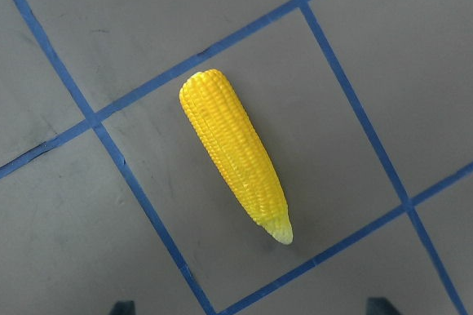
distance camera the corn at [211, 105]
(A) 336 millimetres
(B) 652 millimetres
(A)
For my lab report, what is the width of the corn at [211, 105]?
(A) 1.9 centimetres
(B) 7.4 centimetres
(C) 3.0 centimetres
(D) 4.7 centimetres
(D)
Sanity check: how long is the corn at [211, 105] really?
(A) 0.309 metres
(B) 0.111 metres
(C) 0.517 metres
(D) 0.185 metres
(D)
